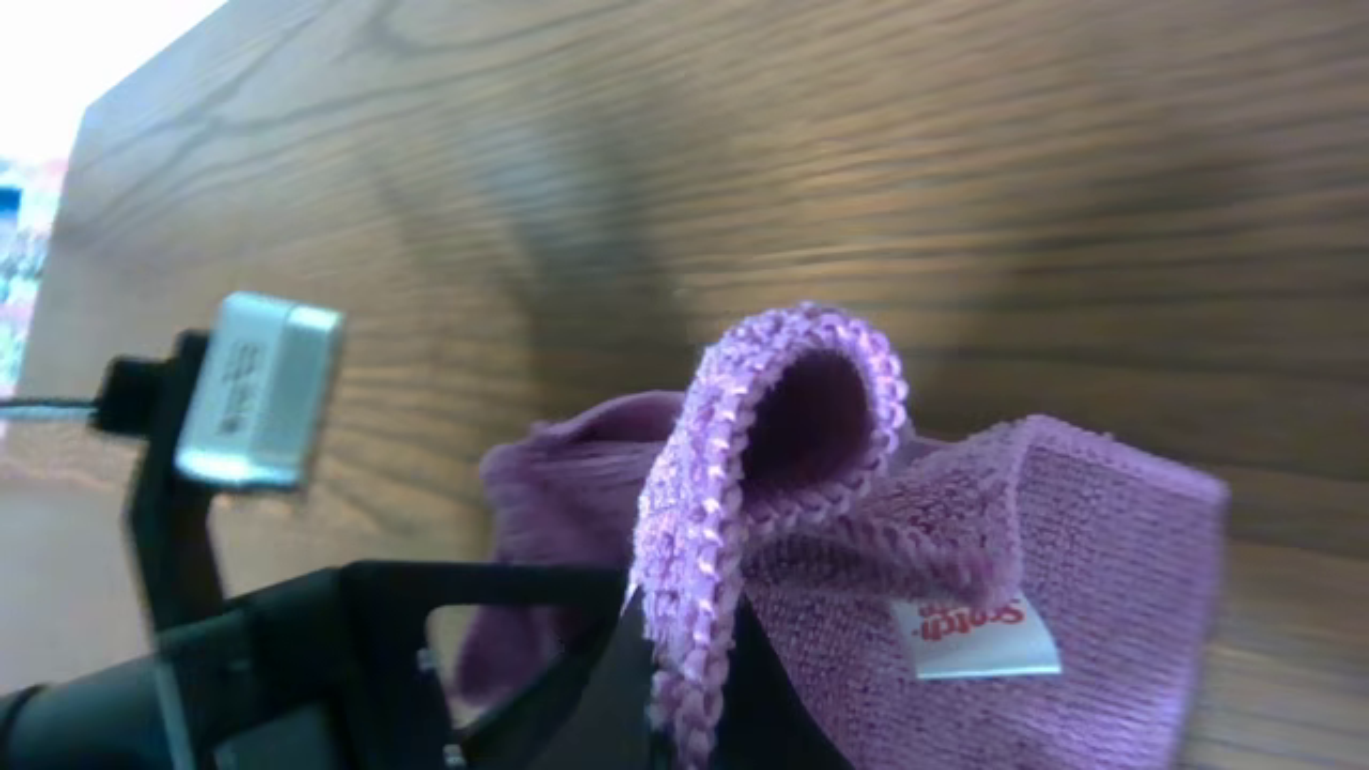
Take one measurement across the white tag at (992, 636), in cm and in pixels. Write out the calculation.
True size ≈ 2.5 cm
Edge pixels: (905, 641), (1048, 634)
Size in the image = √((1048 − 905)² + (641 − 634)²) = 143 px
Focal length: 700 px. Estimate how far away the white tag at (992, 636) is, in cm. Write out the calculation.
Depth = focal length × true size ÷ size in the image = 700 × 2.5 ÷ 143 = 12.2 cm
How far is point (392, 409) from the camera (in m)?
0.288
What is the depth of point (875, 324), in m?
0.178
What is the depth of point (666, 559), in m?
0.082
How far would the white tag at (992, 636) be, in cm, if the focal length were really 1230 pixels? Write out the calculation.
Depth = focal length × true size ÷ size in the image = 1230 × 2.5 ÷ 143 = 21.5 cm
